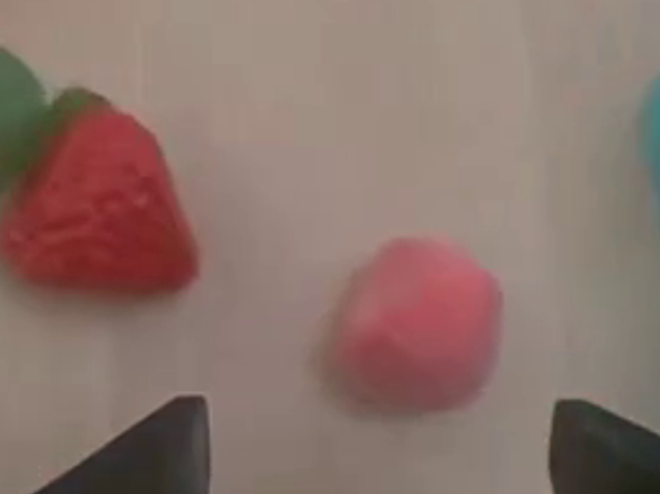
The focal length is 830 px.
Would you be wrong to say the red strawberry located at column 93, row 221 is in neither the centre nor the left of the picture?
yes
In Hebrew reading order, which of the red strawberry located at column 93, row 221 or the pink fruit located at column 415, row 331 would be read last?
the red strawberry
